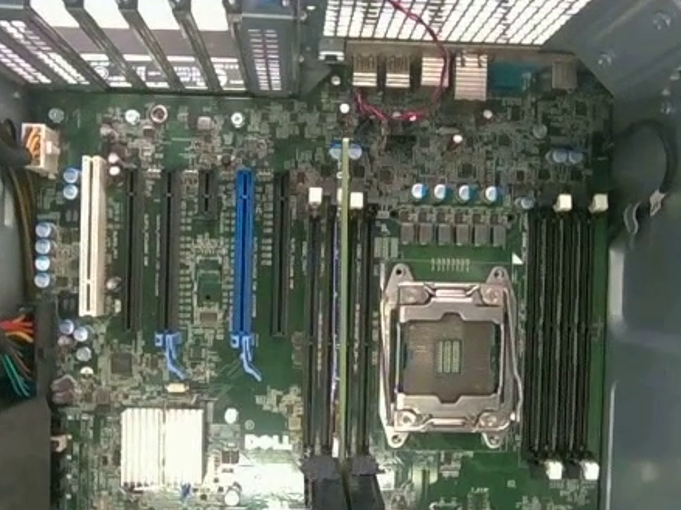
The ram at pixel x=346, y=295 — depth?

About 335 mm.

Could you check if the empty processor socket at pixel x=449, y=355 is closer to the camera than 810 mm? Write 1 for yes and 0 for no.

1

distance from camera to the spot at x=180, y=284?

About 336 mm.

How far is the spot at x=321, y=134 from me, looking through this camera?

About 345 mm.

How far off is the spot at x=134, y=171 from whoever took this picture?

About 327 mm.

